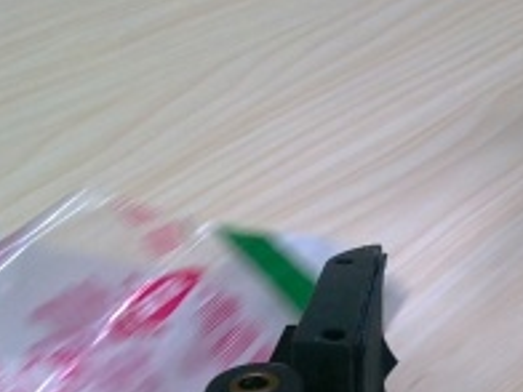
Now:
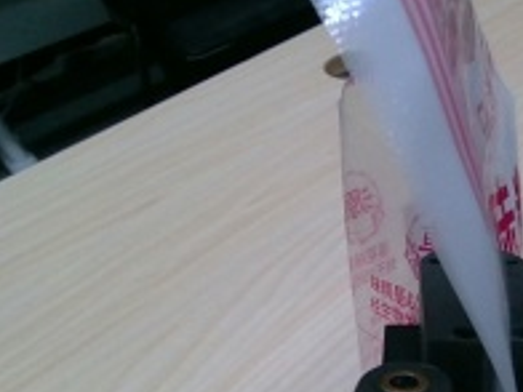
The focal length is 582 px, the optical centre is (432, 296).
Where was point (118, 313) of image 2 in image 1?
[46, 72]
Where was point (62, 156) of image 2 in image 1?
out of view
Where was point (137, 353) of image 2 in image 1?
[65, 117]
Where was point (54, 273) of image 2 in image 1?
out of view
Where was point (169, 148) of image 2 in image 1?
out of view
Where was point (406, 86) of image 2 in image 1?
out of view
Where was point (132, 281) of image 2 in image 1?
[66, 41]
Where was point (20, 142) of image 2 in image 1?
out of view
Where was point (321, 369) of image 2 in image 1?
[287, 165]
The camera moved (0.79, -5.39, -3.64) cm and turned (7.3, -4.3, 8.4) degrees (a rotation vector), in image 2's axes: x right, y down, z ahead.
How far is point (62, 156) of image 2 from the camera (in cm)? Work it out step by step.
In image 1: out of view, so can't triangulate
Depth by eye: about 43.8 cm
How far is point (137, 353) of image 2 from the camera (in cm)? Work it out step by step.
In image 1: (65, 117)
Lens distortion: small
Without the rotation = (65, 117) rotated by (-7.3, 4.3, -8.4) degrees = (116, 249)
Parallax in y = 249 - 353 = -104 px
Pixels from centre = 249 - 296 = -47 px
Depth = (focal length * move down - pixels from centre * move ahead) / parallax = (582 * (-5.39) - (-47) * (-3.64)) / (-104) = (-3136.98 - 171.08) / (-104) = -3308.06 / (-104) = 31.8 cm
